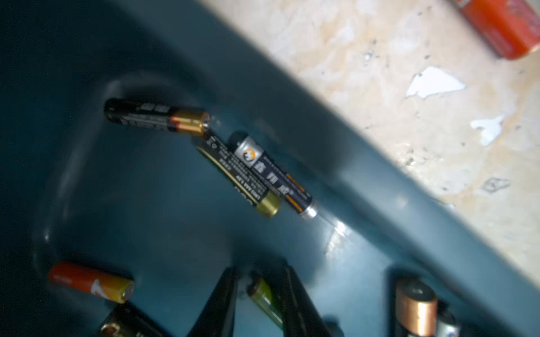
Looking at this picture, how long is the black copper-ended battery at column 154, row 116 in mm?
~47mm

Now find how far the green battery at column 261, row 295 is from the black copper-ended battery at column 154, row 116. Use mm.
~92mm

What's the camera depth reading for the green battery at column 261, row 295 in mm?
~92mm

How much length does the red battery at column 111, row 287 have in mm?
~46mm

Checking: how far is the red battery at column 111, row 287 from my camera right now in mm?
~99mm

